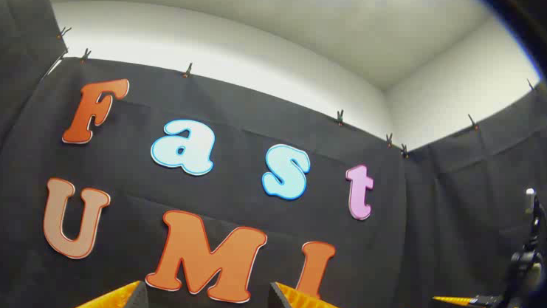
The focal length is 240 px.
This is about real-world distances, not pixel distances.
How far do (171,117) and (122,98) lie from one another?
240mm

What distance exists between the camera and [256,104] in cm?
108.3

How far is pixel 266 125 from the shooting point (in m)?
1.046

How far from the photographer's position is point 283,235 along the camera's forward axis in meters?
0.816

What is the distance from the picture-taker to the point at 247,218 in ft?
2.633

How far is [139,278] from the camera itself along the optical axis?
56.9 centimetres

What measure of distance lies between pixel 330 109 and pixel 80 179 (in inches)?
65.34

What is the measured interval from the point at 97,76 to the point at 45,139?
414 millimetres

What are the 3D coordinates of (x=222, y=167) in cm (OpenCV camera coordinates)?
(-18.9, 5.6, 86.4)

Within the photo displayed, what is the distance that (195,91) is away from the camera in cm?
98.8

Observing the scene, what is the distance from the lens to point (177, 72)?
39.35 inches

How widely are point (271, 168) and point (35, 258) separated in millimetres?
1004

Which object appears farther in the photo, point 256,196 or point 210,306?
point 256,196

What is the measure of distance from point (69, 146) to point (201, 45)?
1150 millimetres

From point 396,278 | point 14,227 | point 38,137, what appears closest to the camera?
point 14,227

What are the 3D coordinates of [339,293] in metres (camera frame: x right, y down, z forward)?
(0.299, 0.587, 0.752)

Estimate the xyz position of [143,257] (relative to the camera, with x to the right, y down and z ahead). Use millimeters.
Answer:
(-404, 377, 604)

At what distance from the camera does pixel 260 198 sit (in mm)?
858

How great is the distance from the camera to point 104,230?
23.05 inches

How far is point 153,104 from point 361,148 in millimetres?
1052

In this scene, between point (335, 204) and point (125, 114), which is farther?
point (335, 204)

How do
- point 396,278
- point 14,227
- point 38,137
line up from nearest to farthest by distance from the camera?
point 14,227, point 38,137, point 396,278

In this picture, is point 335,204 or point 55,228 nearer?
point 55,228
